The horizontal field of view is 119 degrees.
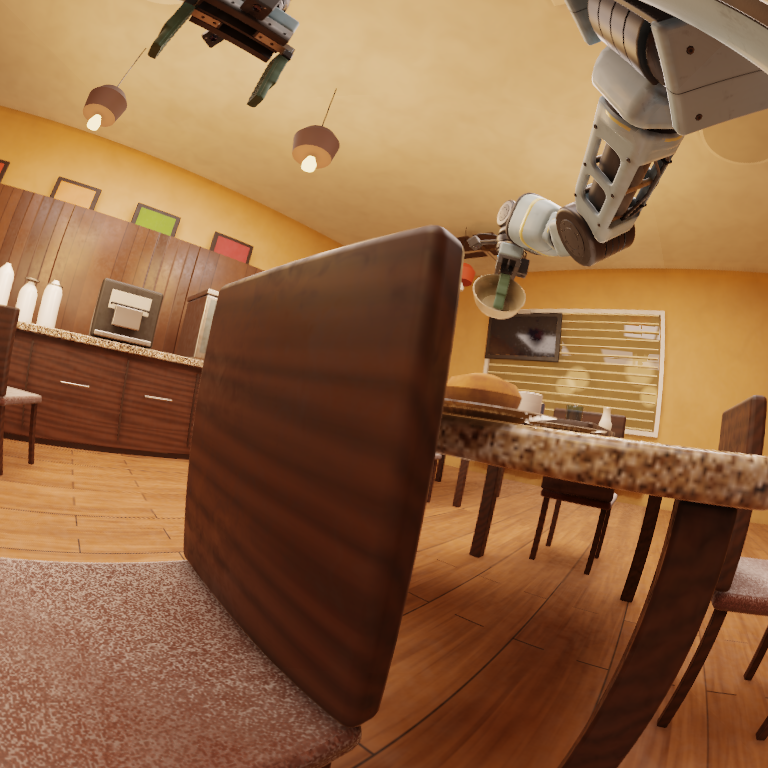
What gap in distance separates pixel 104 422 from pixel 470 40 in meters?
3.94

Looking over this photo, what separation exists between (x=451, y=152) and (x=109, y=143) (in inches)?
157.49

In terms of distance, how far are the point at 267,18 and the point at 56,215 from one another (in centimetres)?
429.3

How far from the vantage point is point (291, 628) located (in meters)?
0.31

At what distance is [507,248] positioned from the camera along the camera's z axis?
2.223ft

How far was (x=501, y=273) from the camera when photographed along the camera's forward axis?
0.71 m

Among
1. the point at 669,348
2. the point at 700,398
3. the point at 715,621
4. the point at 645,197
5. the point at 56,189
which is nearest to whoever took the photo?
the point at 645,197

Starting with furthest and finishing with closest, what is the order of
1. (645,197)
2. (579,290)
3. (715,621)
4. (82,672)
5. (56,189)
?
1. (579,290)
2. (56,189)
3. (715,621)
4. (645,197)
5. (82,672)

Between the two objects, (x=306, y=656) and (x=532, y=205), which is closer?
(x=306, y=656)

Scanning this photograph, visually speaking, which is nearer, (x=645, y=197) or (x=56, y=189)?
(x=645, y=197)

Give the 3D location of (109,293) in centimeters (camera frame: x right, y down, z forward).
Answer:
(-214.6, -70.7, 226.3)

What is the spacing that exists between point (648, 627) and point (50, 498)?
7.359 feet

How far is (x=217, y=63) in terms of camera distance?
6.610 feet

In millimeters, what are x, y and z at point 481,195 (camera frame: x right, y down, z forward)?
(1107, -2140, 3709)

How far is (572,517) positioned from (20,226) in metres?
6.37

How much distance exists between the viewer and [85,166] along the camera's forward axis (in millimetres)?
2727

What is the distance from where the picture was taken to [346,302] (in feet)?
1.06

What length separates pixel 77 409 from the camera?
2.17m

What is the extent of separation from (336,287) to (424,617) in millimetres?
1326

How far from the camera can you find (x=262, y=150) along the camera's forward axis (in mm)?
3346

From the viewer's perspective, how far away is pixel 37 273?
2.48 meters

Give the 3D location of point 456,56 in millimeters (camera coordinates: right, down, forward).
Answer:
(522, -2357, 1874)

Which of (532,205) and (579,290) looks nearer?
(532,205)
